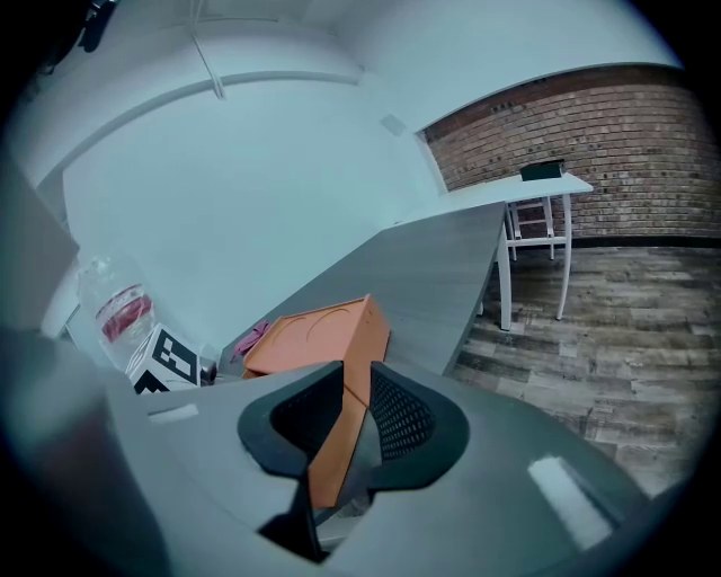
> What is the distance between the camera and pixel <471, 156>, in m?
1.051
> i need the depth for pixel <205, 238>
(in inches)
22.5
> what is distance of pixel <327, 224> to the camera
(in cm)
90.4
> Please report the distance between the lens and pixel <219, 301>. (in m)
0.621
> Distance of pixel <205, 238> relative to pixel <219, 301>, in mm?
280
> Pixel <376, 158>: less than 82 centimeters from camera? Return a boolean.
False
